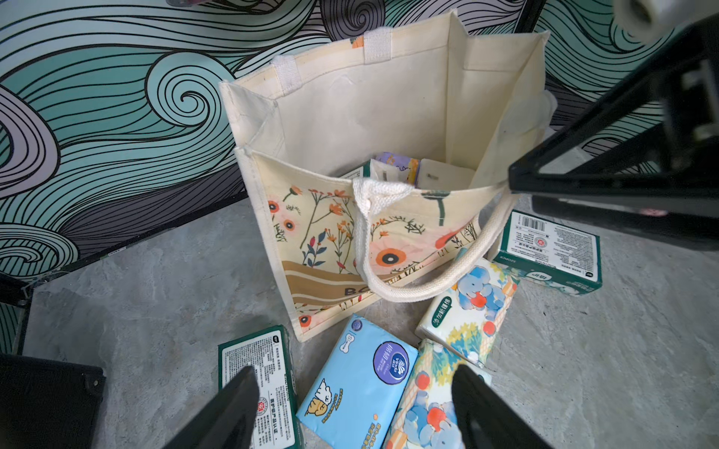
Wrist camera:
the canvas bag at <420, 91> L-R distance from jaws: right 9.3 cm
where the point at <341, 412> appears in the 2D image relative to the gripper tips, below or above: below
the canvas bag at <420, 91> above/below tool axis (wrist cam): up 9.1 cm
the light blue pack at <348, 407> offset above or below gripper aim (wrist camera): down 22.2 cm
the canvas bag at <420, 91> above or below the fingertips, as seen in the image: above
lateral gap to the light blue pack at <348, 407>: left 0.7 cm
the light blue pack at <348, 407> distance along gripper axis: 11.4 cm
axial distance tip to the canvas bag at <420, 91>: 33.3 cm
